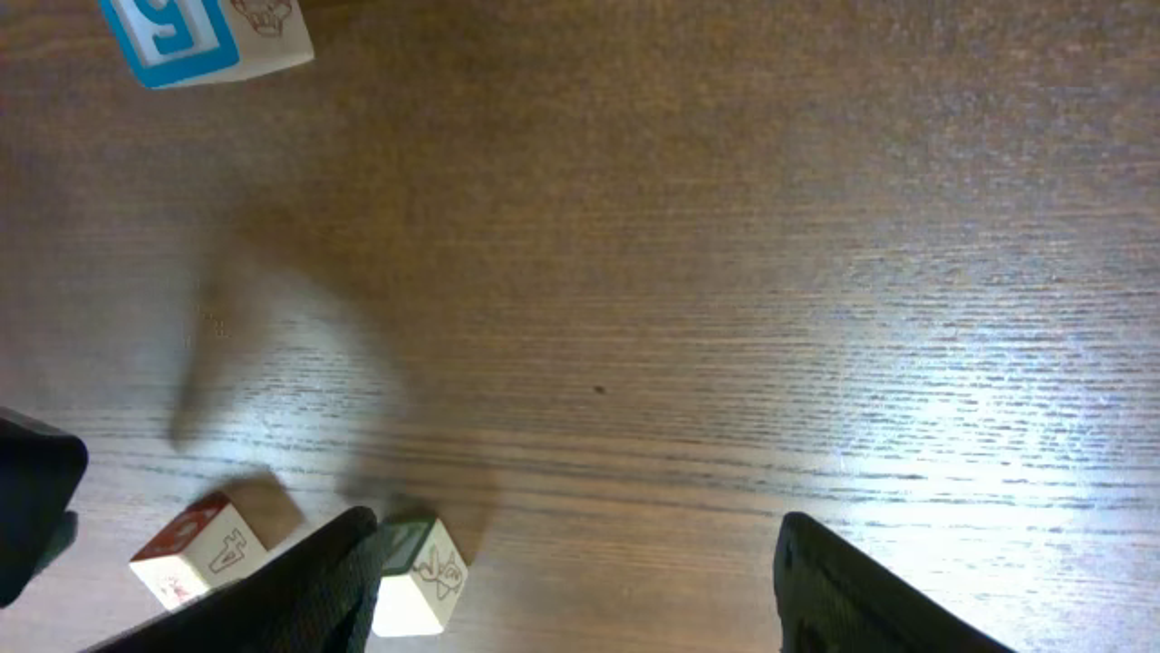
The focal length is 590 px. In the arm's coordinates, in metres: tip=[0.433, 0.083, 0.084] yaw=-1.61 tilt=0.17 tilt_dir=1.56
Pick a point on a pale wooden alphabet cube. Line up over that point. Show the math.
Pale wooden alphabet cube: at (207, 552)
Going straight down, the gripper lands at: (629, 316)
Gap right in the image ≈ -0.162 m
Gap up in the image ≈ -0.107 m
Image right, in the arm's axes = (cos(yaw), sin(yaw)) = (cos(-1.61), sin(-1.61)) = (-0.039, -0.999)
Image up, in the arm's axes = (-sin(yaw), cos(yaw)) = (0.999, -0.039)
Move = gap right * image right + gap up * image up = -0.162 * (-0.039, -0.999) + (-0.107) * (0.999, -0.039) = (-0.101, 0.166) m
Target = tip + move = (0.433, 0.083) + (-0.101, 0.166) = (0.332, 0.249) m
Length of the move = sqrt((-0.101)^2 + 0.166^2) = 0.194 m
Lined up already (within 0.02 m)? 0.194 >= 0.02, so no
